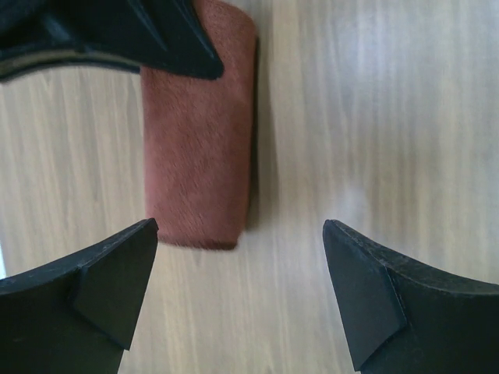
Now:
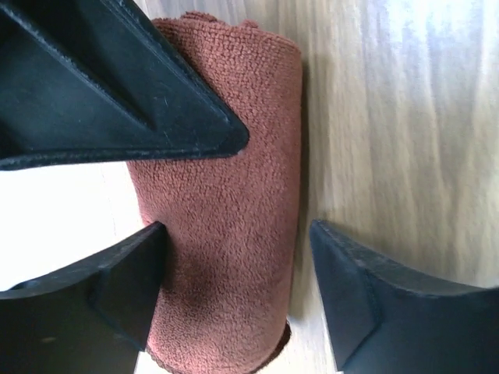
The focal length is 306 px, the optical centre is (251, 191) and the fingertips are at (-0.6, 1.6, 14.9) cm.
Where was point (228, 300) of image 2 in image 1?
[200, 192]
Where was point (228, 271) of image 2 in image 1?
[202, 173]
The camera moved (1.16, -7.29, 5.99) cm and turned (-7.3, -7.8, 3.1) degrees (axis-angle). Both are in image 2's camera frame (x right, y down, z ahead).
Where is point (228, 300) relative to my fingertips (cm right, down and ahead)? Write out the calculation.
Match in image 1: (200, 192)
Lens distortion: small
Without the rotation = (200, 192) rotated by (7.3, 7.8, -3.1) degrees = (241, 155)
Disparity in y = 155 - 300 = -145 px
Pixels from centre = 155 - 191 = -36 px
Depth = (focal length * move down - pixels from centre * move ahead) / disparity = (306 * (-7.29) - (-36) * 5.99) / (-145) = (-2230.74 - (-215.64)) / (-145) = -2015.1 / (-145) = 13.9 cm
Right of the camera = (x - centre x) * depth / focal length = (228 - 251) * 13.9 / 306 = -1.0 cm
Down from the camera = (y - centre y) * depth / focal length = (300 - 191) * 13.9 / 306 = 5.0 cm
Offset = (right, down, depth) - fingertips = (-1.0, 5.0, 13.9) - (-0.6, 1.6, 14.9) = (-0.4, 3.4, -1.0) cm
Would closing now pinch that exact spot? maybe
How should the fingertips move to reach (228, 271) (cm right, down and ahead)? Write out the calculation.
Match in image 1: (202, 173)
Lens distortion: small
Without the rotation = (202, 173) rotated by (7.3, 7.8, -3.1) degrees = (242, 135)
Disparity in y = 135 - 271 = -136 px
Pixels from centre = 135 - 191 = -56 px
Depth = (focal length * move down - pixels from centre * move ahead) / disparity = (306 * (-7.29) - (-56) * 5.99) / (-136) = (-2230.74 - (-335.44)) / (-136) = -1895.3 / (-136) = 13.9 cm
Right of the camera = (x - centre x) * depth / focal length = (228 - 251) * 13.9 / 306 = -1.0 cm
Down from the camera = (y - centre y) * depth / focal length = (271 - 191) * 13.9 / 306 = 3.6 cm
Offset = (right, down, depth) - fingertips = (-1.0, 3.6, 13.9) - (-0.6, 1.6, 14.9) = (-0.4, 2.0, -1.0) cm
Would closing now pinch that exact spot? yes
